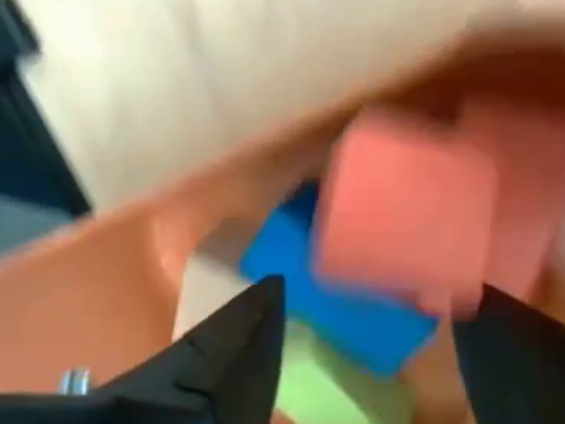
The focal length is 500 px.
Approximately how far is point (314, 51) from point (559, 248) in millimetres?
98

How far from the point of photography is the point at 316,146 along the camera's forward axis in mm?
167

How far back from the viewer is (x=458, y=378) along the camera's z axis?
186 millimetres

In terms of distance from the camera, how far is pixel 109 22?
182mm

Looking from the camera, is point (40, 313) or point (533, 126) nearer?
point (533, 126)

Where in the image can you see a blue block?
(334, 290)

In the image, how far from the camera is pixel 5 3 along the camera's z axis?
19.4cm

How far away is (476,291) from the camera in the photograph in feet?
0.301

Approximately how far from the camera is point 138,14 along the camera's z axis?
17.6 cm

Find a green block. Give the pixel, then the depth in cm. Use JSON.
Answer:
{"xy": [342, 398], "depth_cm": 16.7}

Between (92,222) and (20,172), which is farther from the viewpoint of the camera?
(20,172)

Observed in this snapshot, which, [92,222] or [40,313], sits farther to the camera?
[40,313]

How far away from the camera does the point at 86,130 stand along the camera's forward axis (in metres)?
0.211

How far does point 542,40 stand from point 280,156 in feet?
0.291

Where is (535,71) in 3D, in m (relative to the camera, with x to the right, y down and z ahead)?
(0.069, -0.038, 0.130)

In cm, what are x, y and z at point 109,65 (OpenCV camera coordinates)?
(-6.4, -5.5, 19.1)

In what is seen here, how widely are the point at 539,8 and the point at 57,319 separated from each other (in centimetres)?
17.8

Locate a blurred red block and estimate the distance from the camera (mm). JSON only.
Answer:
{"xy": [408, 218], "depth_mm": 114}

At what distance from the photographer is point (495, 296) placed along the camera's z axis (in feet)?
0.288

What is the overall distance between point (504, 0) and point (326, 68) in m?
0.054
